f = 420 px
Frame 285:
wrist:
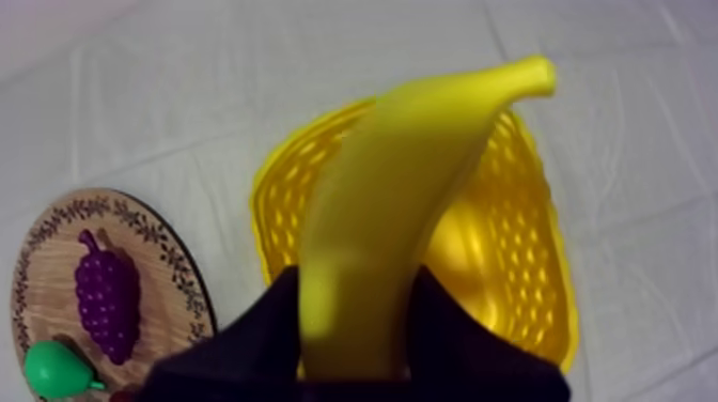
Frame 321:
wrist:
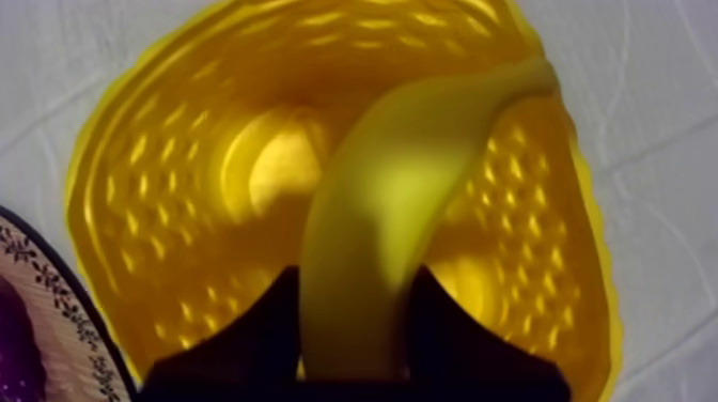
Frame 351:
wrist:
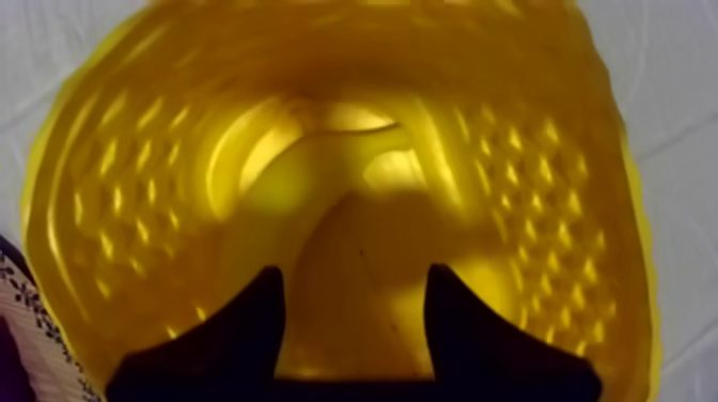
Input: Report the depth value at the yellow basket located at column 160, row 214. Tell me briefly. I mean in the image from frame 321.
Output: About 17.9 cm from the camera.
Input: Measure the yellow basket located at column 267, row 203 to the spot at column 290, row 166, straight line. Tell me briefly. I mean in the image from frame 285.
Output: Estimated: 3.0 cm.
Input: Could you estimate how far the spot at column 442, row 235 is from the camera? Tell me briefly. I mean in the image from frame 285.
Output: I'd say 34.0 cm.
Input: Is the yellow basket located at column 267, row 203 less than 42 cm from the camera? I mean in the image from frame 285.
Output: Yes
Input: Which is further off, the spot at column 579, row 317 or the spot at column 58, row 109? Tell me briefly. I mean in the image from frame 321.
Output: Farther: the spot at column 58, row 109
